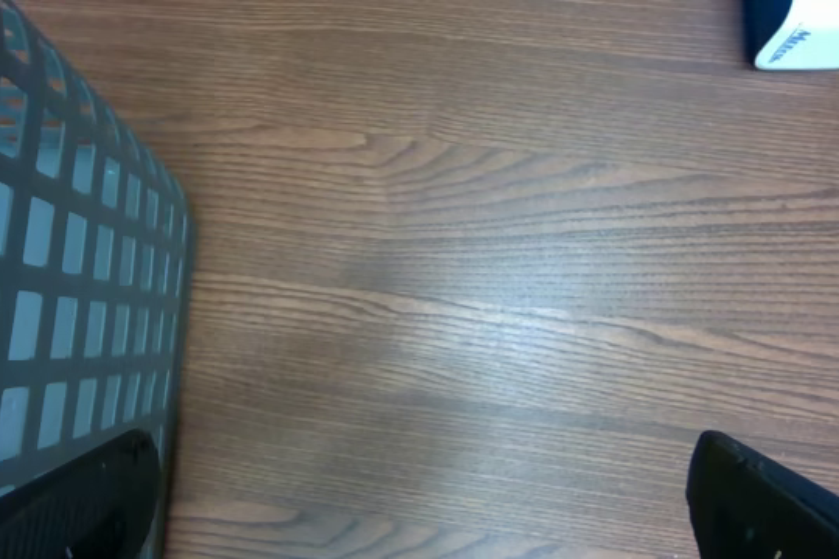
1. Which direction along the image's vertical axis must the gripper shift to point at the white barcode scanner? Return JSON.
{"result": "up"}
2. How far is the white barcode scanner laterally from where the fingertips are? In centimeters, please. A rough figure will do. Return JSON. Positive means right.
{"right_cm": 28}
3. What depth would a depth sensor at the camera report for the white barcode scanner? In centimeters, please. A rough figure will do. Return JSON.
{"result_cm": 35}
